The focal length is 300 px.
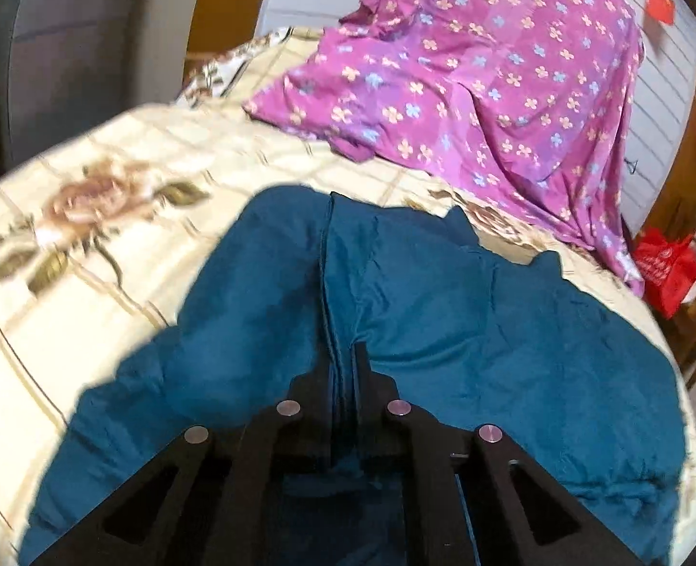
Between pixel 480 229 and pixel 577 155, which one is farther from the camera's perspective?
pixel 577 155

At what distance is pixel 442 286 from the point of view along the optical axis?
18.1 cm

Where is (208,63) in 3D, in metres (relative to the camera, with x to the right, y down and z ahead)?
(-0.396, -0.631, 0.607)

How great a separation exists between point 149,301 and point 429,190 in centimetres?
45.8

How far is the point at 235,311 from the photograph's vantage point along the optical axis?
143 mm

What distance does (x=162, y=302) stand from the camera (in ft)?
0.593

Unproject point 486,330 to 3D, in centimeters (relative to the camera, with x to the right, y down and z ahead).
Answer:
(8.8, 3.0, 17.3)

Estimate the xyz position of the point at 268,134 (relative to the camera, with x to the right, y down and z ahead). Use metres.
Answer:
(-0.149, -0.280, 0.495)

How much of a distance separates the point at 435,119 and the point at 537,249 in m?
0.372

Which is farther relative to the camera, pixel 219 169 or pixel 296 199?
pixel 219 169

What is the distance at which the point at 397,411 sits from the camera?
7.5cm

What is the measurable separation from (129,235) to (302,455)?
261 mm

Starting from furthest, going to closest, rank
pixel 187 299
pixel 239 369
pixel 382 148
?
pixel 382 148, pixel 187 299, pixel 239 369

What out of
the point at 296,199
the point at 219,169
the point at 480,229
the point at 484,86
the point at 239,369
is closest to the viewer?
the point at 239,369

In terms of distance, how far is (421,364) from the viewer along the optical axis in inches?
5.86

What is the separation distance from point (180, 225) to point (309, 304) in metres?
0.174

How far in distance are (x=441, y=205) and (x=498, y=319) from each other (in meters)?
0.314

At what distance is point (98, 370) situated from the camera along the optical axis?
0.426 feet

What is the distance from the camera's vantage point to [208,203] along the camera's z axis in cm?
28.5

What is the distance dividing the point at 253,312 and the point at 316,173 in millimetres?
314

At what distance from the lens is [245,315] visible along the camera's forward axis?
0.473 feet

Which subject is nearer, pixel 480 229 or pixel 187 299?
pixel 187 299

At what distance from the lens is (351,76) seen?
51.4 centimetres
